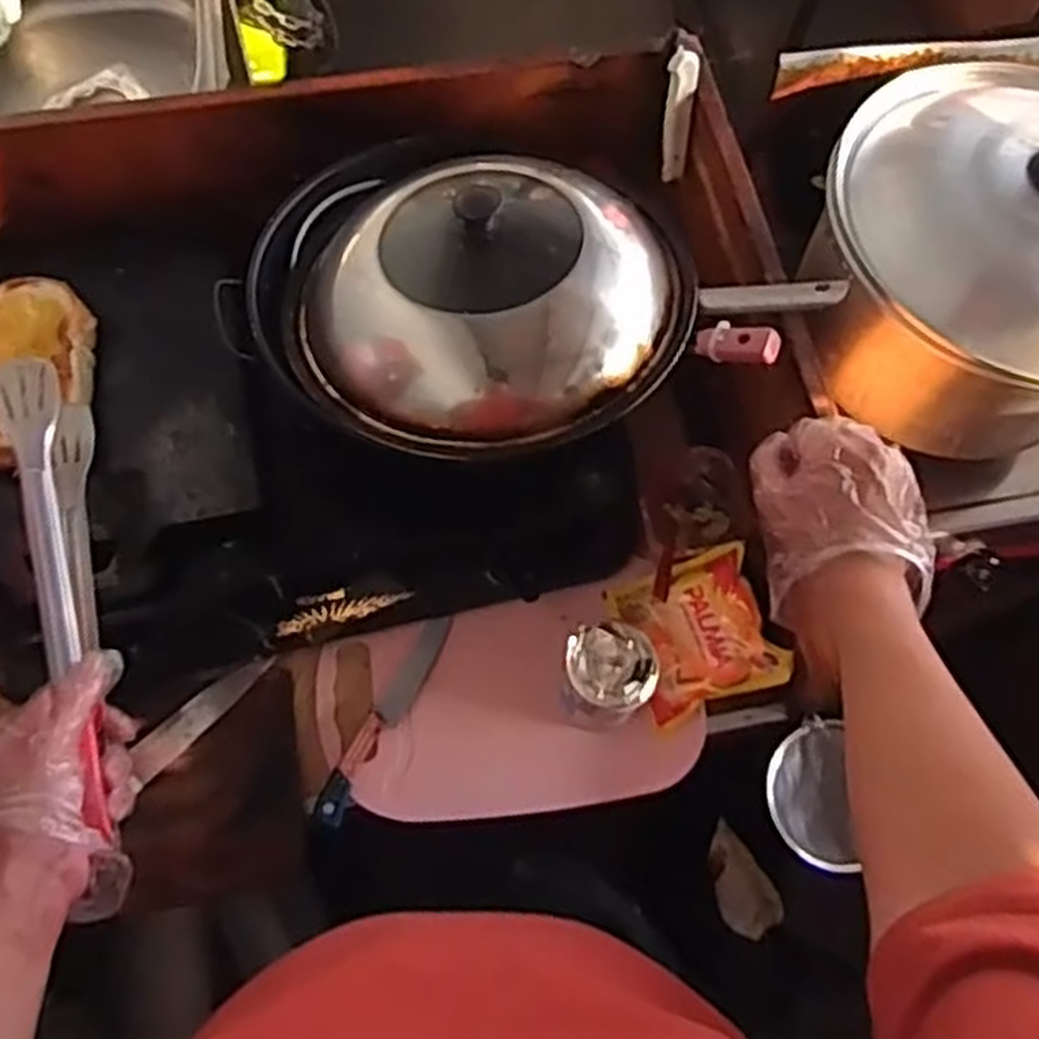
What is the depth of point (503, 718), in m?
0.840
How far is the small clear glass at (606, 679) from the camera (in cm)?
81.0
